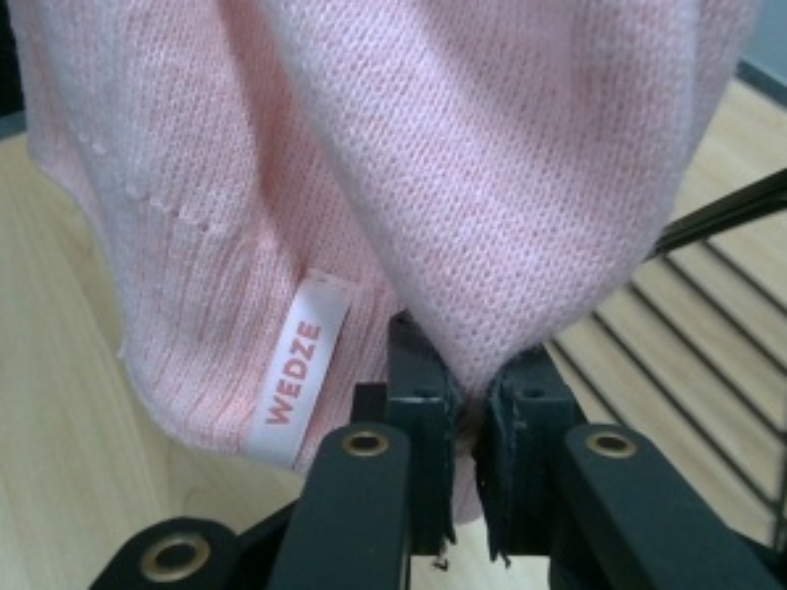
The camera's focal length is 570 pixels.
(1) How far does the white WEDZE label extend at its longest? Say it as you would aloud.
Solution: Forty-two millimetres
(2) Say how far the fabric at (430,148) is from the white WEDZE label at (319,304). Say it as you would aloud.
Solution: Forty-eight millimetres
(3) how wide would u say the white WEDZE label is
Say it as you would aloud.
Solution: Twelve millimetres
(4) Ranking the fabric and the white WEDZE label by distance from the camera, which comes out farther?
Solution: The white WEDZE label
